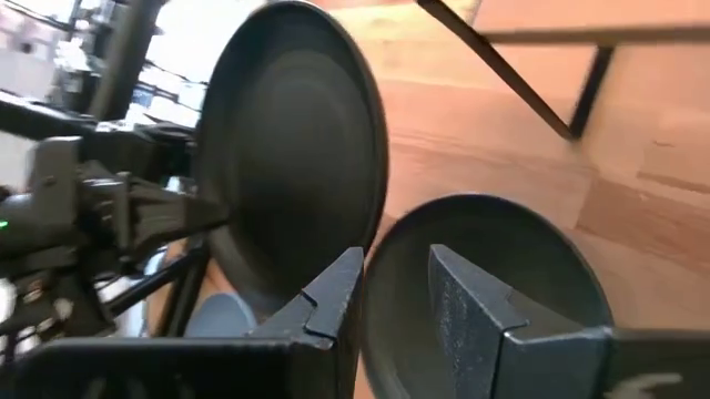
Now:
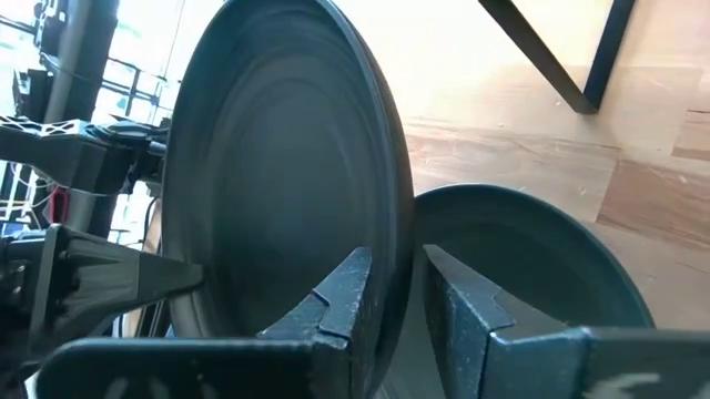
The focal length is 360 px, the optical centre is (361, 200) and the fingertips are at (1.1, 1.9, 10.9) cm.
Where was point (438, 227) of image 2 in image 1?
[443, 228]
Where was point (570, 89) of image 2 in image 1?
[553, 118]
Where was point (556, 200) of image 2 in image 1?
[541, 209]
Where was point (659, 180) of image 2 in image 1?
[625, 197]
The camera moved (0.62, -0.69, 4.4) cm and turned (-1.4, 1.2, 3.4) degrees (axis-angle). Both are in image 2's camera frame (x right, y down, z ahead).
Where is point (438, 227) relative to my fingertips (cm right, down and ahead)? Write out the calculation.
In image 1: (443, 228)
Lens distortion: small, but the point shifts too little to triangulate reliably
Depth ≈ 25.4 cm
Right of the camera = (x − centre x) × depth ÷ focal length = (438 − 361) × 25.4 ÷ 360 = 5.4 cm
Down from the camera = (y − centre y) × depth ÷ focal length = (227 − 200) × 25.4 ÷ 360 = 1.9 cm
Offset = (right, down, depth) − fingertips = (5.4, 1.9, 25.4) − (1.1, 1.9, 10.9) = (4.3, 0.0, 14.5) cm
Is that point where the fingertips would close? no
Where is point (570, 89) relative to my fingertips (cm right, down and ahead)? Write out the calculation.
In image 1: (553, 118)
Lens distortion: small
Corrected for the turn = (553, 118) rotated by (1.4, -1.2, -3.4) degrees = (539, 99)
Parallax in x = 539 − 570 = -31 px
Pixels from centre = 539 − 361 = 178 px
Depth = (focal length × move right − pixels from centre × move ahead) ÷ parallax = (360 × 0.62 − 178 × 4.4) ÷ (-31) = (223.2 − 783.2) ÷ (-31) = -560 ÷ (-31) = 18.1 cm
Right of the camera ≈ 10.6 cm
Down from the camera ≈ -5.7 cm
Offset = (right, down, depth) − fingertips = (10.6, -5.7, 18.1) − (1.1, 1.9, 10.9) = (9.5, -7.6, 7.2) cm
Is that point where the fingertips would close? no
